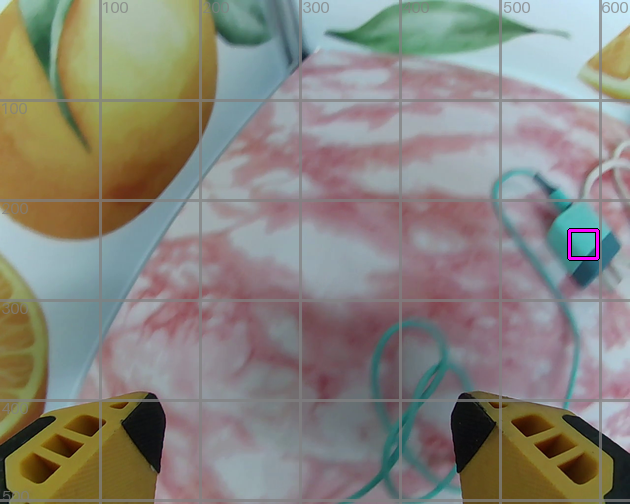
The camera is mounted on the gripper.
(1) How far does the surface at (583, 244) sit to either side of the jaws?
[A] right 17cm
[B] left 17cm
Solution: [A]
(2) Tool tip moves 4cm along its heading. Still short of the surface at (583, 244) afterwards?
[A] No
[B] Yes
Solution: [B]
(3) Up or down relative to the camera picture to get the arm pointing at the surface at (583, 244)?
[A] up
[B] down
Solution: [A]
